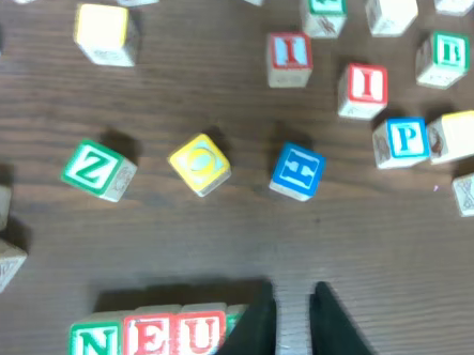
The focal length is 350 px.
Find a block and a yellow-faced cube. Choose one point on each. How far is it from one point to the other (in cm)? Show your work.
Block: at (198, 161), depth ≈ 23.1 cm
Yellow-faced cube: at (455, 130), depth ≈ 26.2 cm
Offset in the image plane ≈ 18.7 cm
Depth offset = 26.2 - 23.1 = 3.1 cm
Distance = √(offset in the image plane² + depth offset²) = √(18.7² + 3.1²) = 19.0 cm
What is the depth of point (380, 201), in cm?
27.5
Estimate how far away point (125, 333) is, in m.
0.207
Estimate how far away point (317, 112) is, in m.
0.280
